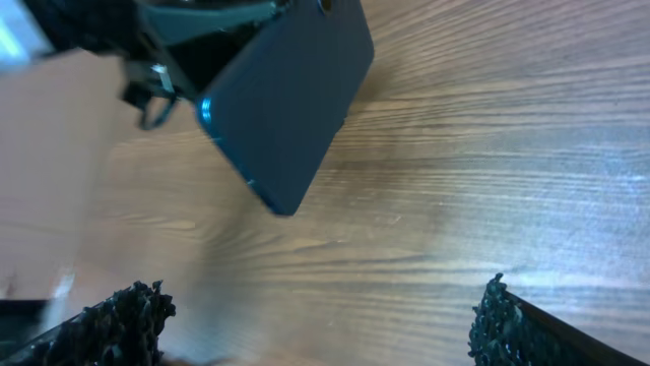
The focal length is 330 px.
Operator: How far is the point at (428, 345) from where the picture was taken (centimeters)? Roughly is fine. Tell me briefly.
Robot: Roughly 27cm from the viewpoint.
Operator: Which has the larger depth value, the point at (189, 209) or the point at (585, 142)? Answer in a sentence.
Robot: The point at (189, 209), it's more distant.
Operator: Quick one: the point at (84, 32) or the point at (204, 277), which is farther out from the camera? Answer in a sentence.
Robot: The point at (204, 277) sits farther back.
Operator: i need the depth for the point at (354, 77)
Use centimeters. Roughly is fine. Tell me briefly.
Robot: Estimated at 22cm.
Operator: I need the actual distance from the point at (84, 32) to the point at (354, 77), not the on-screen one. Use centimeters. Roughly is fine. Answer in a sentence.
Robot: That's roughly 19cm.
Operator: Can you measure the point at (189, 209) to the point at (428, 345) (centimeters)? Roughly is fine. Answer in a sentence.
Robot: I get 41cm.
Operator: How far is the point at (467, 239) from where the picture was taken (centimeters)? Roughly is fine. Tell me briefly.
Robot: Estimated at 28cm.
